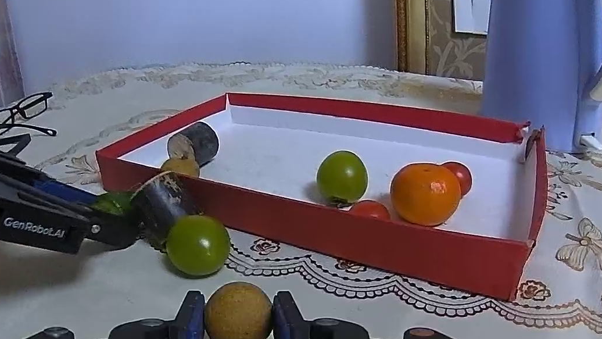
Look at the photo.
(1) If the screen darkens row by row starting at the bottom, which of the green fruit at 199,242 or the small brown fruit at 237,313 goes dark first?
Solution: the small brown fruit
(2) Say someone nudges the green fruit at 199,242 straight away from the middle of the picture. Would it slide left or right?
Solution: left
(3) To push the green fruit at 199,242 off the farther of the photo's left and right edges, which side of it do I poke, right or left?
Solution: left
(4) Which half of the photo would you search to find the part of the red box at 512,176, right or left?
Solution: right
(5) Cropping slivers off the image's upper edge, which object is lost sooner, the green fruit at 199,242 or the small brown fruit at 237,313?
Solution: the green fruit
